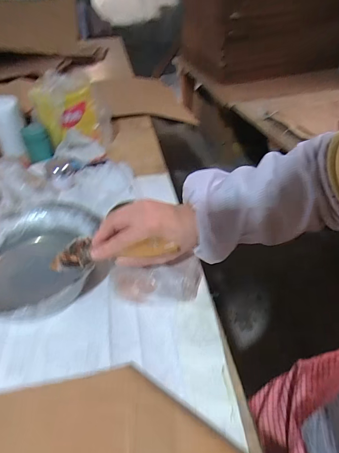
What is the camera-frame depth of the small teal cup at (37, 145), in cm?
77.9
